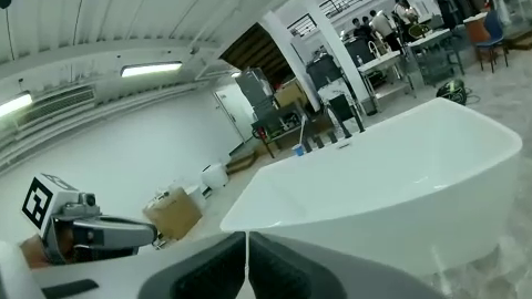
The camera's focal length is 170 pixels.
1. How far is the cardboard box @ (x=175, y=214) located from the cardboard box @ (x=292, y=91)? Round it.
Roughly 115 inches in a straight line.
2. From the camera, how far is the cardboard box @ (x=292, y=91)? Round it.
Depth: 118 inches.
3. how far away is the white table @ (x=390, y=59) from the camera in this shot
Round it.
Maybe 76 inches.
